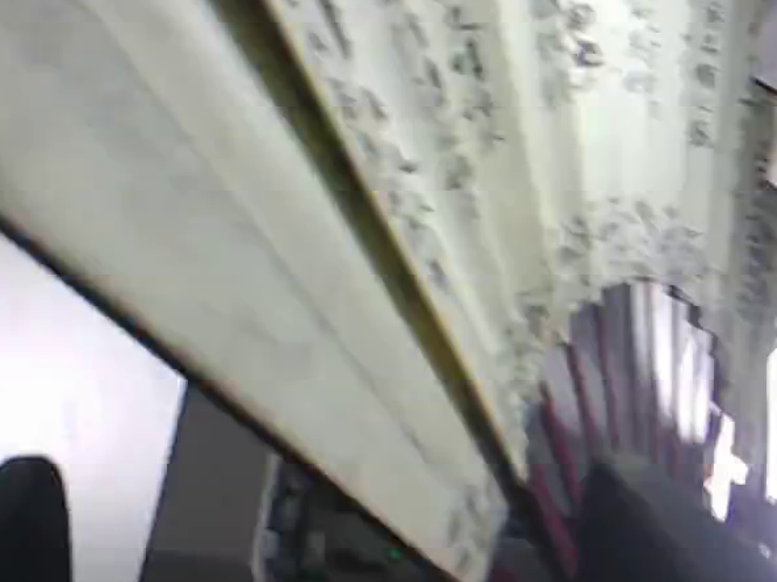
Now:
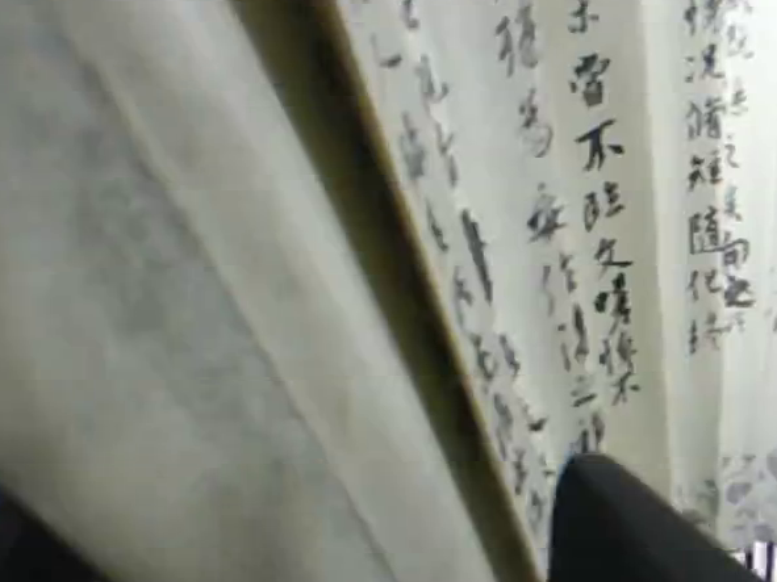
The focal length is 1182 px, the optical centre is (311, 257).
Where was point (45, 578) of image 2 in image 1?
on the gripper
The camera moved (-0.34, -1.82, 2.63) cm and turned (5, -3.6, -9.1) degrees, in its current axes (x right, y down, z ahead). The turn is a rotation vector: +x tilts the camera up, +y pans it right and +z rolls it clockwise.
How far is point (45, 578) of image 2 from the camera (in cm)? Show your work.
In image 1: it moves with the camera, so can't triangulate
Depth ≈ 9.6 cm
